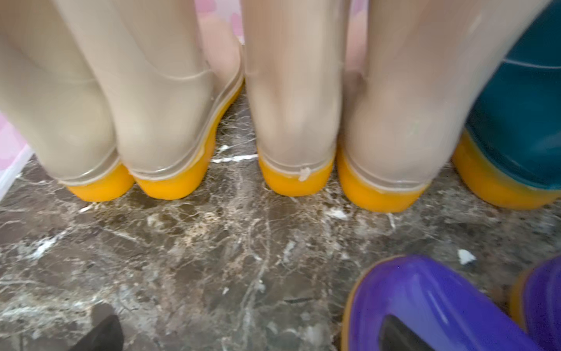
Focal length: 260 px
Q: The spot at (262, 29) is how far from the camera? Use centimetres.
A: 12 centimetres
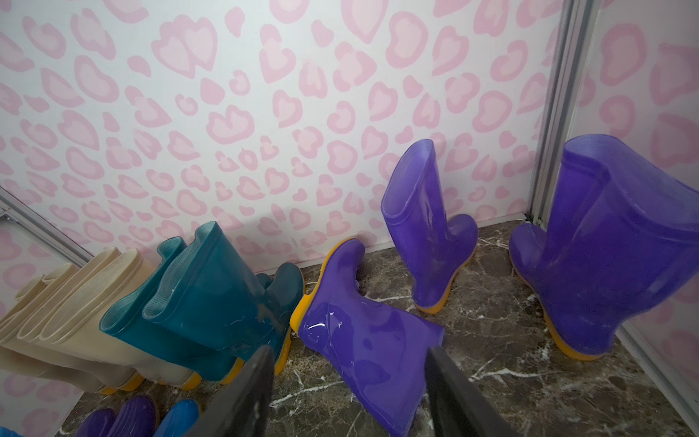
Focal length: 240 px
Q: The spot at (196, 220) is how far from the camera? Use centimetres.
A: 63 centimetres
